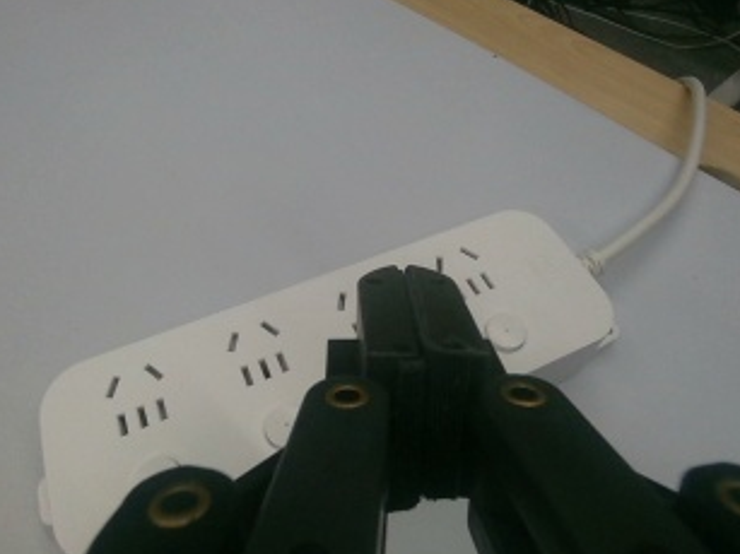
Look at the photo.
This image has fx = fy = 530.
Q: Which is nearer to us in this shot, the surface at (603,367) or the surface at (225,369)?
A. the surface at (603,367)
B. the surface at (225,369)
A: B
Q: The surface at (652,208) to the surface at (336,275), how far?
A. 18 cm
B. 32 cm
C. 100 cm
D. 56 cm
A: A
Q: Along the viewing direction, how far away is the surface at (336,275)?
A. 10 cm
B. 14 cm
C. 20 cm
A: C
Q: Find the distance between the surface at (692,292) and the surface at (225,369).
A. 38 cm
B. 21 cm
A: B
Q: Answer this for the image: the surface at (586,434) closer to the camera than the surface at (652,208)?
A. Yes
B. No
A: A
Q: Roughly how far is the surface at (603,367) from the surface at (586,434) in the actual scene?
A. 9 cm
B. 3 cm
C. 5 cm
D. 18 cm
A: D
